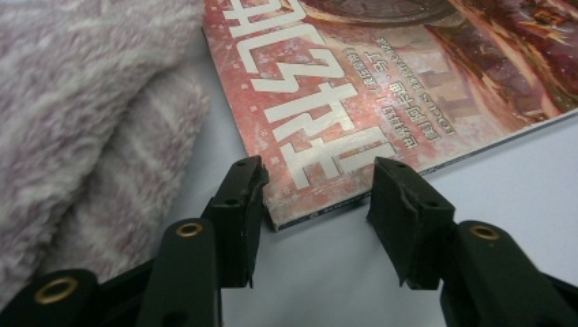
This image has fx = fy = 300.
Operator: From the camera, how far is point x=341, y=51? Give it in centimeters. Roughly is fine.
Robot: 14 cm.
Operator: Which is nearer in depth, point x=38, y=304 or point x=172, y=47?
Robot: Point x=38, y=304.
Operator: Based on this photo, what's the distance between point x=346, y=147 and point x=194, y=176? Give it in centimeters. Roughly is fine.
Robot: 6 cm.
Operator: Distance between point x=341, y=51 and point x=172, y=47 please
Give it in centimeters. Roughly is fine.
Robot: 8 cm.
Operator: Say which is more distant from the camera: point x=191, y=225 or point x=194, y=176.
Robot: Point x=194, y=176.
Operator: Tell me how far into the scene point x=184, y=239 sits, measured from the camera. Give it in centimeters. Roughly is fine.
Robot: 6 cm.
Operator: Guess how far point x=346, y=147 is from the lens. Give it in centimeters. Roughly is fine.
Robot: 11 cm.
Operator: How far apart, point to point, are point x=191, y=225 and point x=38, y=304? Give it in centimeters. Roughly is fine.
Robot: 3 cm.
